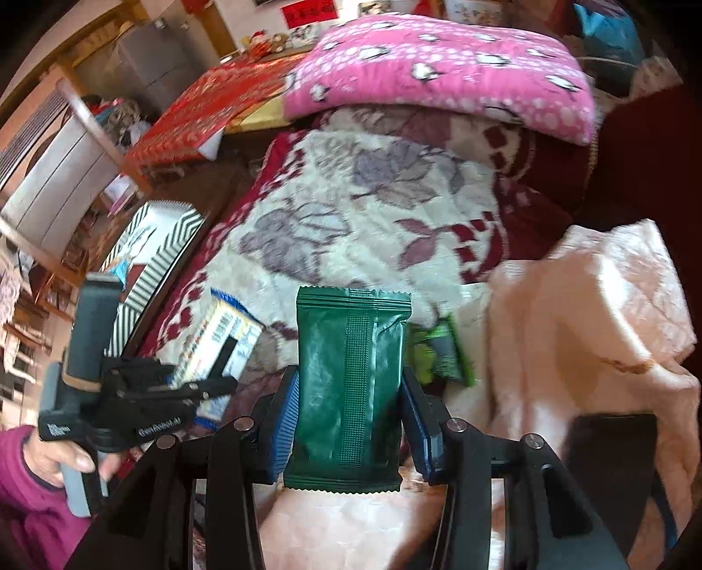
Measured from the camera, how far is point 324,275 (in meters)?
0.273

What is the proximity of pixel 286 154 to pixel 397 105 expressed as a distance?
20.4 cm

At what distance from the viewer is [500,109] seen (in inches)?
8.73

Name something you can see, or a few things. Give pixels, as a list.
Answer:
- pink pillow [439,66]

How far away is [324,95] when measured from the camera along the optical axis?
34.6 centimetres

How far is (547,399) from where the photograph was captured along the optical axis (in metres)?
0.136

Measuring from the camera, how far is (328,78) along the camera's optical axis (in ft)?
1.064

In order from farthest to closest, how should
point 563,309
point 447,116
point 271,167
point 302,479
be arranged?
point 271,167 > point 447,116 > point 563,309 > point 302,479

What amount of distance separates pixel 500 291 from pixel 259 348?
0.771 ft

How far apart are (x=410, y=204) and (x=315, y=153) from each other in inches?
7.65

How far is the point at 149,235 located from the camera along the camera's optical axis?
42.0 centimetres

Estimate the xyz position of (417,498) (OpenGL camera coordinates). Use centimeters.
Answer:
(5.6, -15.5, -16.7)

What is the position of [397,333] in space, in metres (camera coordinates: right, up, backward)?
(0.022, -0.013, -0.112)

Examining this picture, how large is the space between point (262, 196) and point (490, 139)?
349mm

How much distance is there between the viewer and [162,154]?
79.9 cm

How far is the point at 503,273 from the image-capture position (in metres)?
0.223

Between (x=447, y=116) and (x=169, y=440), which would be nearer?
(x=169, y=440)

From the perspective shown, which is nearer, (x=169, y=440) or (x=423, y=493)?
(x=169, y=440)
